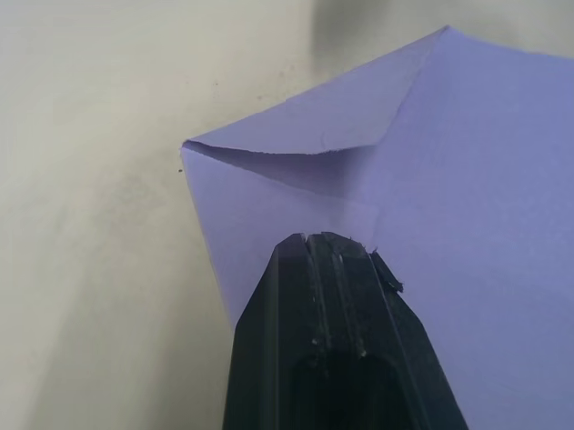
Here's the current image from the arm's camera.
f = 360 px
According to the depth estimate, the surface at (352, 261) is 71mm from the camera.
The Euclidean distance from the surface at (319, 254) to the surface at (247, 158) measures 45mm.
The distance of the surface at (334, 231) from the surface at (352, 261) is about 33mm.
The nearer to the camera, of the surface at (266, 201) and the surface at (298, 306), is the surface at (298, 306).
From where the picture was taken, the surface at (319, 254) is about 74mm away.
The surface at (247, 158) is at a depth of 107mm.
